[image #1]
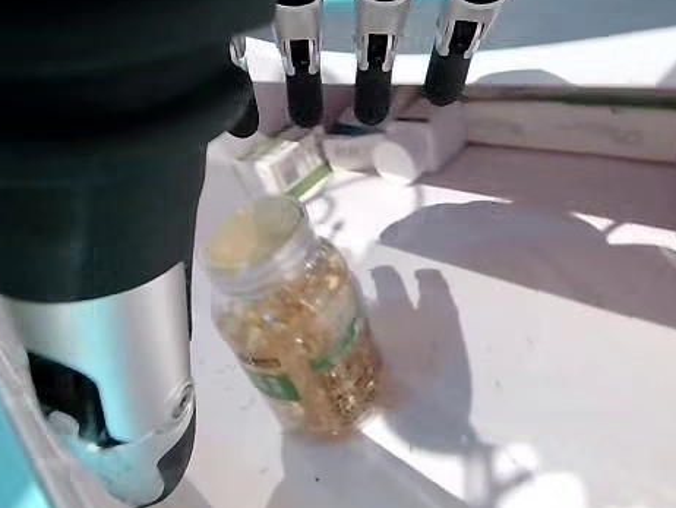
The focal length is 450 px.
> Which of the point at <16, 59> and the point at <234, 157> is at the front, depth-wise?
the point at <16, 59>
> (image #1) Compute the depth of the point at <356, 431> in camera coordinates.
7.5 inches
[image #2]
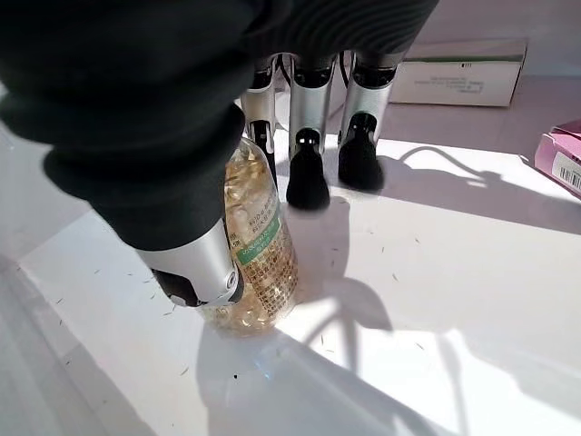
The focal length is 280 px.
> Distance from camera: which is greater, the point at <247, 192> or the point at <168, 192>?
the point at <247, 192>
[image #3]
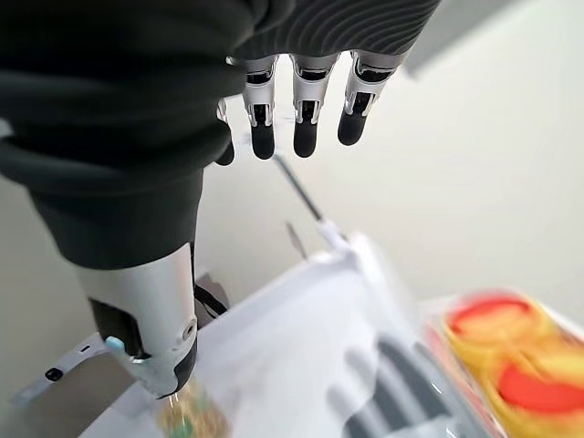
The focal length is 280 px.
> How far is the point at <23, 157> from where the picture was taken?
1.8 inches
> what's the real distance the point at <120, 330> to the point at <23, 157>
1.7 inches
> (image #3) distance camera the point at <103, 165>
1.8 inches
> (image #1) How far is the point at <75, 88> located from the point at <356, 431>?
6.8 inches
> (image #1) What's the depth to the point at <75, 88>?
1.8 inches
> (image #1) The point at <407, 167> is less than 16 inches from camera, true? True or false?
true
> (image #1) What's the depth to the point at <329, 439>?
7.4 inches
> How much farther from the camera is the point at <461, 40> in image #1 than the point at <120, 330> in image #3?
1.8 inches
